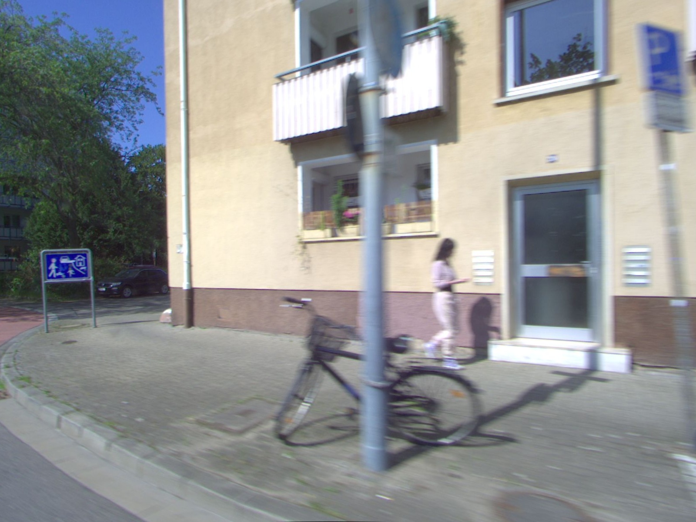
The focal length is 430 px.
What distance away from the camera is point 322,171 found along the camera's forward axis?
29.6 ft

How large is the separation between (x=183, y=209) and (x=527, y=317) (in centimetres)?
724

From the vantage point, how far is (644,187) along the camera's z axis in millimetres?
5346

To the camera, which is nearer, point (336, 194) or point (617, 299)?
point (617, 299)

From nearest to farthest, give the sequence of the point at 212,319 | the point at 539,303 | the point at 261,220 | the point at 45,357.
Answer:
the point at 539,303
the point at 45,357
the point at 261,220
the point at 212,319

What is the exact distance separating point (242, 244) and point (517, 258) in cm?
508

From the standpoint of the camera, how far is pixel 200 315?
9.14m

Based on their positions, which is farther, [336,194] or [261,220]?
[336,194]

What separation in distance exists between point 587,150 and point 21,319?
50.3 feet

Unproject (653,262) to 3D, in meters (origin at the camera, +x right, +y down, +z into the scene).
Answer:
(3.67, 0.02, 5.32)

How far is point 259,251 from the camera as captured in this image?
27.3 ft

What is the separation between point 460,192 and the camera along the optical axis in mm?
6421

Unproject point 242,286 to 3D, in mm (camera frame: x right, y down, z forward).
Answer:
(-2133, 481, 8523)

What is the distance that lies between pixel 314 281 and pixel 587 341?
14.0ft

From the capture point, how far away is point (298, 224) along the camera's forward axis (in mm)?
7841

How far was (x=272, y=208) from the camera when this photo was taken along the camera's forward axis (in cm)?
815

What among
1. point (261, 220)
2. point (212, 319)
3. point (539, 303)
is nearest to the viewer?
point (539, 303)

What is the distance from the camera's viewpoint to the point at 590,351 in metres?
5.45

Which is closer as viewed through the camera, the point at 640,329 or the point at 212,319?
the point at 640,329

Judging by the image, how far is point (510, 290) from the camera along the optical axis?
6.20 meters

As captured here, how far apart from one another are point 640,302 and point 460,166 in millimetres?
2838

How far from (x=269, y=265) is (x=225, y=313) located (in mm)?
1534

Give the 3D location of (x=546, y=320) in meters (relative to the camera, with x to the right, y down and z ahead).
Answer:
(3.15, 0.91, 6.94)
